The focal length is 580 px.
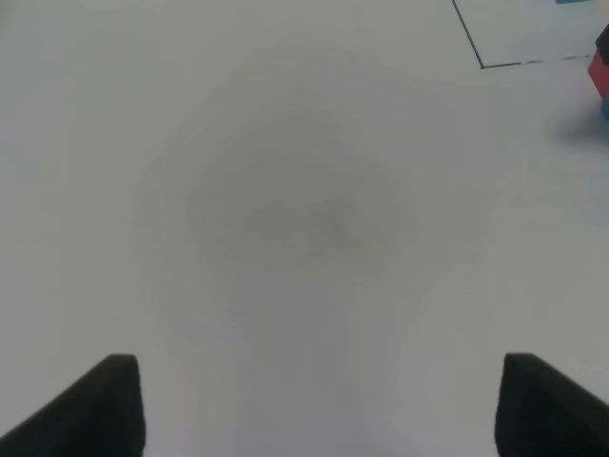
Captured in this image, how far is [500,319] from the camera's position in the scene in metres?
0.378

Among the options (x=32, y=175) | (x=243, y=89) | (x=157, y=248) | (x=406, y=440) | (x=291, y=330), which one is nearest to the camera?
(x=406, y=440)

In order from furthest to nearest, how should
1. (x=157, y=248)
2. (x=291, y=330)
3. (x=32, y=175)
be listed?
1. (x=32, y=175)
2. (x=157, y=248)
3. (x=291, y=330)

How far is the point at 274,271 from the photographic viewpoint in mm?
405

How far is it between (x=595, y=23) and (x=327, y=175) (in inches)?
12.33

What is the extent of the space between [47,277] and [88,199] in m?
0.070

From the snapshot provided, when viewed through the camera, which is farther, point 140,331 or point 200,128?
point 200,128

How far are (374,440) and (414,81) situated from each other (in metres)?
0.312

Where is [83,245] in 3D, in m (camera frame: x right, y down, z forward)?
(-0.159, 0.014, 0.422)

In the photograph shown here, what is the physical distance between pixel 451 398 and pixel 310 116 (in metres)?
0.256

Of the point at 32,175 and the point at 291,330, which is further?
the point at 32,175

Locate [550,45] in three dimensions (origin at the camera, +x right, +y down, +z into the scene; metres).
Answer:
(0.226, -0.165, 0.535)

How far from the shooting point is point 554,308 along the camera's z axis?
38.1 cm

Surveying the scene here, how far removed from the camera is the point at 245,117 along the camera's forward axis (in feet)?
1.621

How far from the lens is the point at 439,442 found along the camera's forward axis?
335 mm

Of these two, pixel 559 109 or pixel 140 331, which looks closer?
pixel 140 331

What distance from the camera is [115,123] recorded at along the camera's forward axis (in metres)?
0.494

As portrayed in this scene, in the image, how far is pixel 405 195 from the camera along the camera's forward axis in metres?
0.439

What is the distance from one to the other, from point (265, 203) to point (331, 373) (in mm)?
142

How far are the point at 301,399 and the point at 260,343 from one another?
0.045 meters

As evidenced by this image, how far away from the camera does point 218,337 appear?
377 mm

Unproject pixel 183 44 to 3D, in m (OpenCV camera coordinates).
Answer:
(-0.114, -0.172, 0.552)

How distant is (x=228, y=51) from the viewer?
545 millimetres
